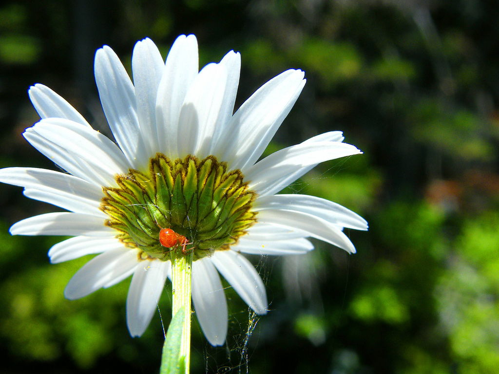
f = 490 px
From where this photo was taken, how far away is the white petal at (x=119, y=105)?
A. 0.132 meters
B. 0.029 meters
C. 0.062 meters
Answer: C
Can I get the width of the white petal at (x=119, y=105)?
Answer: 0.004 meters.
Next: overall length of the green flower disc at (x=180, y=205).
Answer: 0.020 meters.
